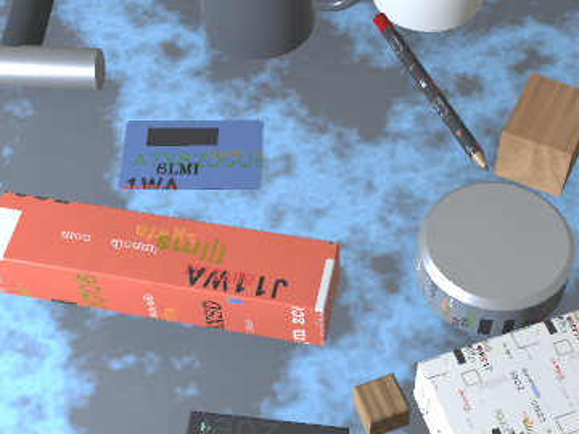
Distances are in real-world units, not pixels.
<question>Find the distance between point (x=497, y=274) and point (x=549, y=277).</question>
<answer>2.7cm</answer>
<question>Tell me the distance between the camera and the hammer near (x=29, y=15).</question>
<answer>71.4cm</answer>
<question>Distance of point (x=187, y=240) relative to the box near (x=161, y=267)?</question>
<answer>2.2cm</answer>
<question>closer to camera: point (x=497, y=274) or point (x=190, y=143)?</question>
<answer>point (x=497, y=274)</answer>
<question>Give me the range from the camera to the box near (x=161, y=267).</question>
<answer>57.9cm</answer>
<question>how far apart the hammer near (x=29, y=15) and point (x=66, y=221)</question>
<answer>18.1cm</answer>
<question>Tell me how far it is between point (x=312, y=216) and point (x=190, y=143).</question>
<answer>9.4cm</answer>
